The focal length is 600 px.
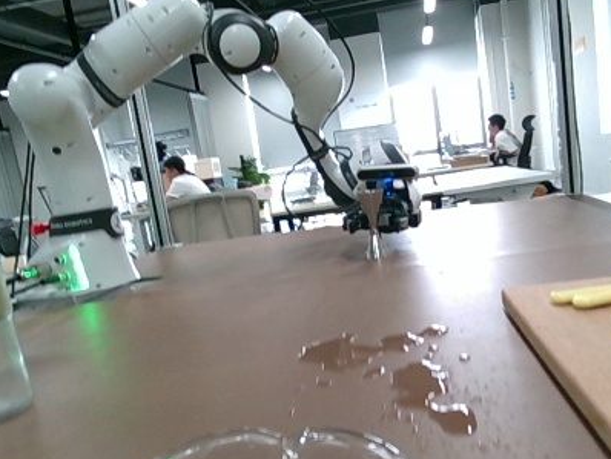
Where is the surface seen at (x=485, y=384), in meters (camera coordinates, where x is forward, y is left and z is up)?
(0.406, -0.128, -0.110)

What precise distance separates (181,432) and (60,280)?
0.723 m

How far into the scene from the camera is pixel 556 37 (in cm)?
147.2

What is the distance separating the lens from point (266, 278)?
993mm

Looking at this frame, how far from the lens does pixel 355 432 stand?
1.198ft

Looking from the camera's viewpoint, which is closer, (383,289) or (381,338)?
(381,338)

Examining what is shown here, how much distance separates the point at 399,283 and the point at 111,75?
0.605m

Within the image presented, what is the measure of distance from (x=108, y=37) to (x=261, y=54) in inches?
9.89

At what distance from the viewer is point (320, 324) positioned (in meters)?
0.642

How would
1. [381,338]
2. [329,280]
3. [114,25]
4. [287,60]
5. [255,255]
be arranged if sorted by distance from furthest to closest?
[255,255] > [287,60] > [114,25] > [329,280] > [381,338]

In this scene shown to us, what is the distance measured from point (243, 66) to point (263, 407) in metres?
0.758

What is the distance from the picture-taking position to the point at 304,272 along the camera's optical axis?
0.987 metres

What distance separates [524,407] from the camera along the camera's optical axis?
359 mm

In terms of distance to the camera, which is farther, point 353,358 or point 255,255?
point 255,255

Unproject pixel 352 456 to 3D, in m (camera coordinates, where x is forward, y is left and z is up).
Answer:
(0.139, -0.011, -0.055)

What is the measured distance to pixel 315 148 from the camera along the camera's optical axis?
3.859ft

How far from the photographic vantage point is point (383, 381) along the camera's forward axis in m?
0.445

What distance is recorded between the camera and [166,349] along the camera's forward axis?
63.8 cm

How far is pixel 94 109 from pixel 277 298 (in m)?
0.507

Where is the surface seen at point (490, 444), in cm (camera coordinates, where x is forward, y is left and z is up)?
(32.0, -10.4, -12.1)

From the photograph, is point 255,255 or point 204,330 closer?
point 204,330

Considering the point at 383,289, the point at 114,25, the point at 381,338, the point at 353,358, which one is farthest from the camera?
the point at 114,25

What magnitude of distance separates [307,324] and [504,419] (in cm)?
32.5
